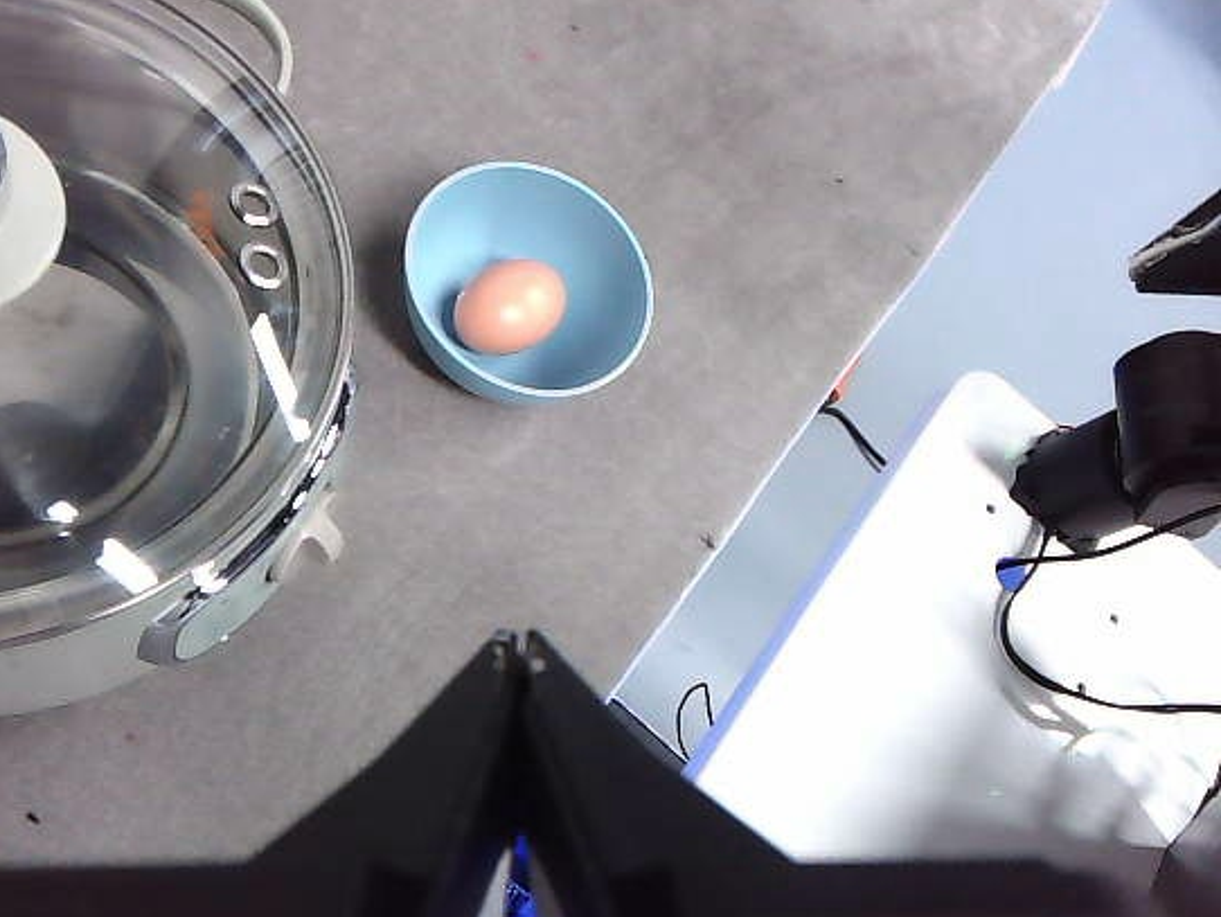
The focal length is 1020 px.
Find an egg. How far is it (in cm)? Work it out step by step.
Pixel: (512, 303)
Endpoints: (453, 307), (564, 307)
Size in the image = 564 - 453 = 111 px
Real size: about 5.3 cm
Depth = focal length * real size / size in the image = 1020 * 5.3 / 111 = 48.7 cm
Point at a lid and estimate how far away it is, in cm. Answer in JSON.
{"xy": [161, 366], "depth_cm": 39.6}
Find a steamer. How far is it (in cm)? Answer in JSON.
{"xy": [50, 672], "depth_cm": 32.5}
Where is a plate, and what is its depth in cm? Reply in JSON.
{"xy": [602, 255], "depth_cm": 49.9}
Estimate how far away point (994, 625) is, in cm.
53.6
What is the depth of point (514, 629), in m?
0.468
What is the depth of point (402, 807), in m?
0.087
